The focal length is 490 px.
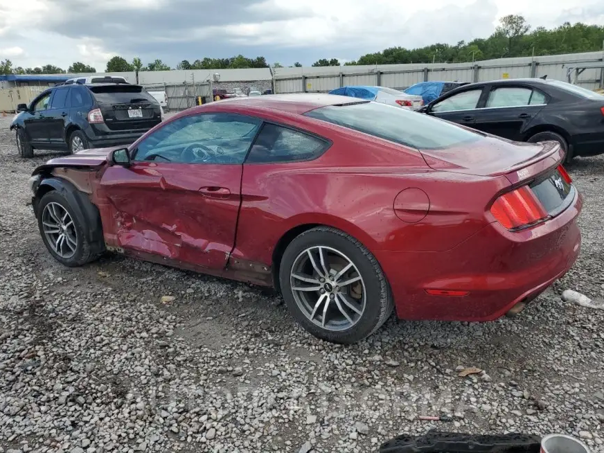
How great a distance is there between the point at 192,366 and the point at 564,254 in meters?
2.32

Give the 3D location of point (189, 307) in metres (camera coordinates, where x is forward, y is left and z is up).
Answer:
(3.74, 0.86, -0.62)

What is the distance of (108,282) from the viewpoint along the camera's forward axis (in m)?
4.26

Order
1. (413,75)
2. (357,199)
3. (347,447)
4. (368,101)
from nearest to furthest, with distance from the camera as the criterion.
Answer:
(347,447) < (357,199) < (368,101) < (413,75)

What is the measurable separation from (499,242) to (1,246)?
514 cm

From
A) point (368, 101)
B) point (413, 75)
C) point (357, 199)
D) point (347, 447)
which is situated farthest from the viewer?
point (413, 75)

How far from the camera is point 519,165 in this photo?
2.76 metres

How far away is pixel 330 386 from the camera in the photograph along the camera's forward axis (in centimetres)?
274

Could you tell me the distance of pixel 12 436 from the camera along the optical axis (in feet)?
7.98

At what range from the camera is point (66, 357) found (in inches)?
122

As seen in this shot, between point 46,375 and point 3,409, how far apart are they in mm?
312

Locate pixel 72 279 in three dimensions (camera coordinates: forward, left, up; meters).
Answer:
(4.36, 2.04, -0.47)

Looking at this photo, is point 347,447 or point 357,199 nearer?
point 347,447

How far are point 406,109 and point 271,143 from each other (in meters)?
1.35

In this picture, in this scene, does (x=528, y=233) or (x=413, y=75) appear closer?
(x=528, y=233)

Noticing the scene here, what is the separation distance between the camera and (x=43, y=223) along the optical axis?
4762 millimetres

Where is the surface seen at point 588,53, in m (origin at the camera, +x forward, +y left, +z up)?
(37.47, -21.90, 13.22)

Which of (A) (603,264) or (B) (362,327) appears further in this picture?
(A) (603,264)

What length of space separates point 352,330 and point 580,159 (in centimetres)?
846

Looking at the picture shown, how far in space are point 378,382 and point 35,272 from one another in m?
3.44

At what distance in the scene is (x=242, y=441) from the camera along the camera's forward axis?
7.70 feet

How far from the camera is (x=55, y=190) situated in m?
4.56

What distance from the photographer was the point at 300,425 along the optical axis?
2443mm
